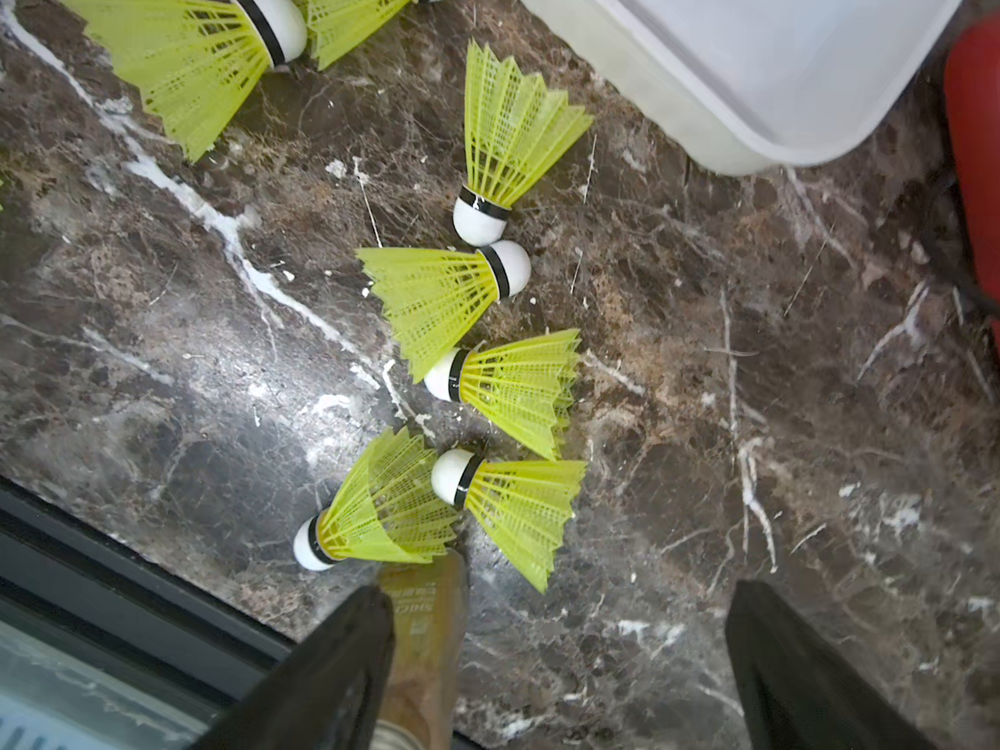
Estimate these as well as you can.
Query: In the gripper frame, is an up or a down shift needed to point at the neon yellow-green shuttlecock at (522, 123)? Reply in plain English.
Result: To aim directly at the neon yellow-green shuttlecock at (522, 123), the end effector must shift, in its own frame, up.
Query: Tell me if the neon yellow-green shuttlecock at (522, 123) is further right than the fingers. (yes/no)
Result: No
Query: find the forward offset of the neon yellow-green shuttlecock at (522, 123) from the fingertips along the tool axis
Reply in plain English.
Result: The along-axis distance from the fingertips to the neon yellow-green shuttlecock at (522, 123) works out to 5.9 inches.
